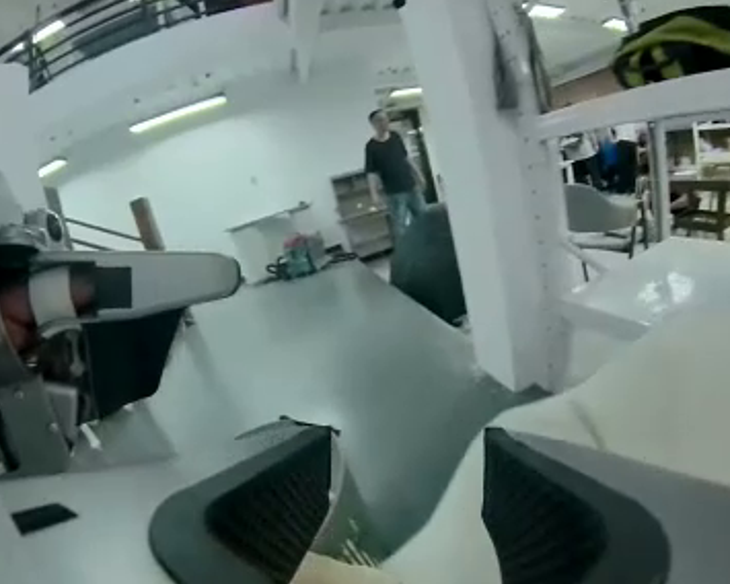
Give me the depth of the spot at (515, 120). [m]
0.59

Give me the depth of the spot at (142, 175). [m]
3.48

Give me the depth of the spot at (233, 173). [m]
3.76

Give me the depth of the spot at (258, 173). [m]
3.83

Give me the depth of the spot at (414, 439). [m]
0.81

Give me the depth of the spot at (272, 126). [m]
3.73

